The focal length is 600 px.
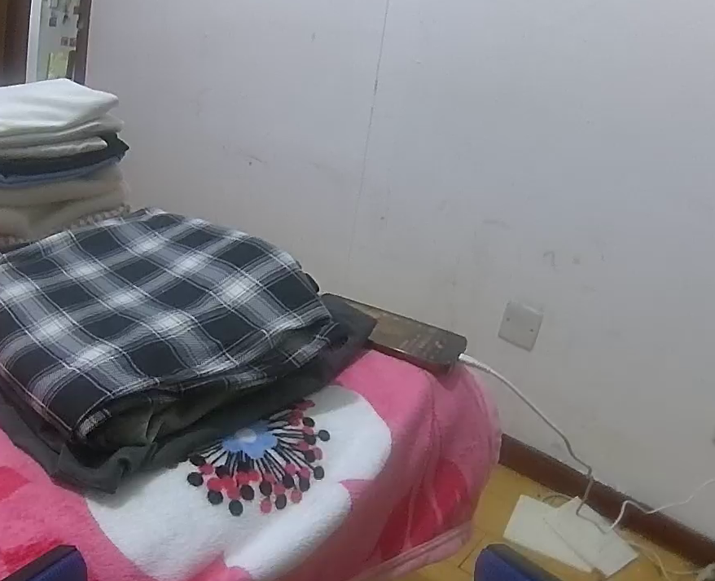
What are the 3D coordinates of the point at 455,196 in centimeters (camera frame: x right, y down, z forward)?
(22.1, -21.3, 133.7)

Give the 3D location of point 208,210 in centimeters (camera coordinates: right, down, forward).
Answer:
(-44.6, -25.1, 179.0)

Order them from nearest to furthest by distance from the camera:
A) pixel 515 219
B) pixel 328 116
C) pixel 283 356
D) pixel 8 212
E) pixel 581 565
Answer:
pixel 283 356, pixel 8 212, pixel 581 565, pixel 515 219, pixel 328 116

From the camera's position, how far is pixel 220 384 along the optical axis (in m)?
0.384

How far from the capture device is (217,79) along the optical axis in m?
1.691

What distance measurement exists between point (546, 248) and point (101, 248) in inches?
38.41

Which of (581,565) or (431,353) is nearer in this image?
(431,353)

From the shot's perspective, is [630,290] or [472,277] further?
[472,277]

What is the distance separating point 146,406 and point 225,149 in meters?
1.473

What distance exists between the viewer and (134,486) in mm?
325

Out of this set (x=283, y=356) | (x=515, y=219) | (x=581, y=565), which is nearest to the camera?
(x=283, y=356)

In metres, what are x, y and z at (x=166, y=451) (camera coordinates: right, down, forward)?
(-0.117, 0.098, 0.348)

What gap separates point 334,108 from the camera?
1.473 m

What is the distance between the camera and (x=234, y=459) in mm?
376

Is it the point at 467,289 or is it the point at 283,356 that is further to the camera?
the point at 467,289

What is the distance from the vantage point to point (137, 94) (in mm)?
1914

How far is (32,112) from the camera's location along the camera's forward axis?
52.1 centimetres

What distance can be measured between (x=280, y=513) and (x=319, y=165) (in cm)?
124.9

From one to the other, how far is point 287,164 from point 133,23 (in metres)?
0.900

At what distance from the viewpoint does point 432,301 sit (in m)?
1.414

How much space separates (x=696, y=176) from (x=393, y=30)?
742 millimetres

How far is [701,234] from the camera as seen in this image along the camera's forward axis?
105.1 centimetres

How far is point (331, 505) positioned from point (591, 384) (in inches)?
39.02
